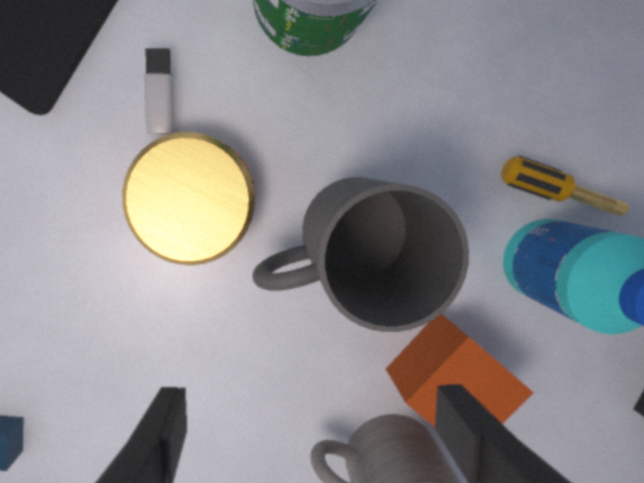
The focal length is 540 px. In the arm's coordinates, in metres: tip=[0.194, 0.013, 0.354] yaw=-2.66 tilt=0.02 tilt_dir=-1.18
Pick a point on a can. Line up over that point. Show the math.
Can: pixel (189, 198)
Going straight down, the gripper lands at: (277, 237)
Error right in the image: about -0.056 m
Error up in the image: about 0.031 m
Image right, in the arm's axes = (cos(yaw), sin(yaw)) = (cos(-2.66), sin(-2.66)) = (-0.886, -0.463)
Image up, in the arm's axes = (-sin(yaw), cos(yaw)) = (0.463, -0.886)
Move = error right * image right + error up * image up = -0.056 * (-0.886, -0.463) + 0.031 * (0.463, -0.886) = (0.064, -0.002) m
New position = tip + move = (0.194, 0.013) + (0.064, -0.002) = (0.258, 0.011) m
Distance to move = sqrt(0.064^2 + (-0.002)^2) = 0.064 m
Lined up before moving (within 0.02 m)? 0.064 >= 0.02, so no
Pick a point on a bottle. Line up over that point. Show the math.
Bottle: pixel (597, 277)
Going straight down, the gripper lands at: (277, 237)
Error right in the image: about 0.169 m
Error up in the image: about -0.011 m
Image right, in the arm's axes = (cos(yaw), sin(yaw)) = (cos(-2.66), sin(-2.66)) = (-0.886, -0.463)
Image up, in the arm's axes = (-sin(yaw), cos(yaw)) = (0.463, -0.886)
Move = error right * image right + error up * image up = 0.169 * (-0.886, -0.463) + (-0.011) * (0.463, -0.886) = (-0.155, -0.069) m
New position = tip + move = (0.194, 0.013) + (-0.155, -0.069) = (0.039, -0.056) m
Distance to move = sqrt((-0.155)^2 + (-0.069)^2) = 0.170 m
Lined up before moving (within 0.02 m)? 0.170 >= 0.02, so no
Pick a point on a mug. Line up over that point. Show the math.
Mug: pixel (376, 254)
Going straight down, the gripper lands at: (277, 237)
Error right in the image: about 0.069 m
Error up in the image: about -0.012 m
Image right, in the arm's axes = (cos(yaw), sin(yaw)) = (cos(-2.66), sin(-2.66)) = (-0.886, -0.463)
Image up, in the arm's axes = (-sin(yaw), cos(yaw)) = (0.463, -0.886)
Move = error right * image right + error up * image up = 0.069 * (-0.886, -0.463) + (-0.012) * (0.463, -0.886) = (-0.067, -0.021) m
New position = tip + move = (0.194, 0.013) + (-0.067, -0.021) = (0.127, -0.008) m
Distance to move = sqrt((-0.067)^2 + (-0.021)^2) = 0.070 m
Lined up before moving (within 0.02 m)? 0.070 >= 0.02, so no
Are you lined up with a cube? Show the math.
Cube: pixel (453, 365)
Going straight down, the gripper lands at: (277, 237)
Error right in the image: about 0.108 m
Error up in the image: about -0.074 m
Image right, in the arm's axes = (cos(yaw), sin(yaw)) = (cos(-2.66), sin(-2.66)) = (-0.886, -0.463)
Image up, in the arm's axes = (-sin(yaw), cos(yaw)) = (0.463, -0.886)
Move = error right * image right + error up * image up = 0.108 * (-0.886, -0.463) + (-0.074) * (0.463, -0.886) = (-0.130, 0.016) m
New position = tip + move = (0.194, 0.013) + (-0.130, 0.016) = (0.064, 0.029) m
Distance to move = sqrt((-0.130)^2 + 0.016^2) = 0.131 m
Lined up (within 0.02 m)? 0.131 >= 0.02, so no
